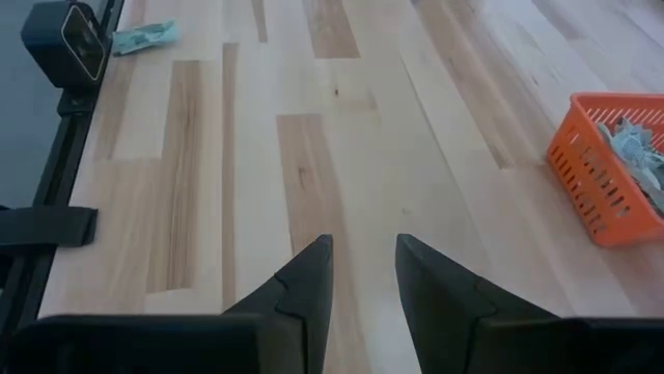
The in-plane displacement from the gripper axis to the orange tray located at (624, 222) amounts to 17.9 centimetres right and 4.1 centimetres down.
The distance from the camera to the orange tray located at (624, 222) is 21.8 centimetres.
